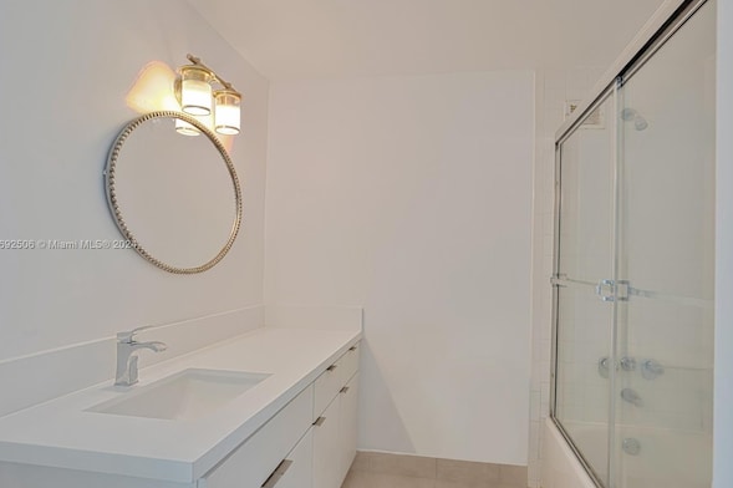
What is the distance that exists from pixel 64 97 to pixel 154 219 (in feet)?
1.67

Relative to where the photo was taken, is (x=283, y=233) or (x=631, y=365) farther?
(x=283, y=233)

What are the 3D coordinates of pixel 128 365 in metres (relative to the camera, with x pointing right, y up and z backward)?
(-0.75, -0.38, -1.44)

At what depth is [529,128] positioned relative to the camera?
8.12 feet

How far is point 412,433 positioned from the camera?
253cm

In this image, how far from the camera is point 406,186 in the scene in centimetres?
257

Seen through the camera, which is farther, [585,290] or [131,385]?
[585,290]

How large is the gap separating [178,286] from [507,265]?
1659 mm

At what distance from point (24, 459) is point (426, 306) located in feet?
6.15

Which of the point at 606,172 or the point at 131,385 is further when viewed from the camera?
the point at 606,172

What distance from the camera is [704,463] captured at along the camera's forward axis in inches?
53.1

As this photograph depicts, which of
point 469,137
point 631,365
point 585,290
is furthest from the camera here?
point 469,137

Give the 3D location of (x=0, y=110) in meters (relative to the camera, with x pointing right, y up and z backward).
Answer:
(-0.92, 0.34, -1.15)

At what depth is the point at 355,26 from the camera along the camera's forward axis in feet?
6.78

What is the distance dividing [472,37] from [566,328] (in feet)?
4.99

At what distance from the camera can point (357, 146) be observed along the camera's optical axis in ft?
8.60

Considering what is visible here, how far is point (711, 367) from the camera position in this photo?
4.62 feet

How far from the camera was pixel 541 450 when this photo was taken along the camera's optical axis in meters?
2.39

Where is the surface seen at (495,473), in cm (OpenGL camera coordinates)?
(71, -126, -244)

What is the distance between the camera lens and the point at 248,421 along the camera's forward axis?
3.79 feet

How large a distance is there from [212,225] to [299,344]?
69 centimetres

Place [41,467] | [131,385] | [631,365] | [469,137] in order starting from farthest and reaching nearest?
1. [469,137]
2. [631,365]
3. [131,385]
4. [41,467]

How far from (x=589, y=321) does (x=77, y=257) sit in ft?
6.64
